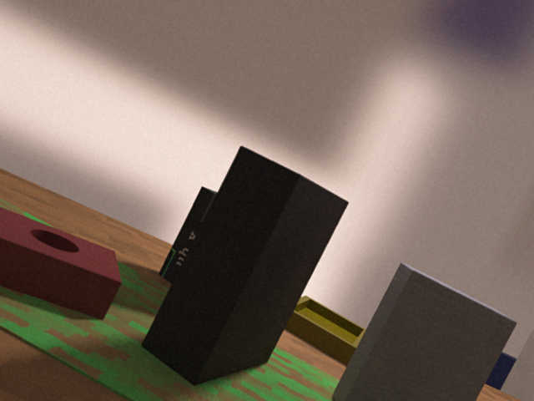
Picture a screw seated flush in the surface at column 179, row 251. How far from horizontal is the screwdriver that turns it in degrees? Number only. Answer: 0
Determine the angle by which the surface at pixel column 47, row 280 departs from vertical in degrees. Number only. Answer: 0
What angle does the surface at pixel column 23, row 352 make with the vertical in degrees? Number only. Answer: 90
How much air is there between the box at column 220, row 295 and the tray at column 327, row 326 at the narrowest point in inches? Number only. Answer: 5
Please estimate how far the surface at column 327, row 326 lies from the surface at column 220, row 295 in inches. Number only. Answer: 13
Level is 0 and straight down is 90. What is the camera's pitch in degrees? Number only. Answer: 3
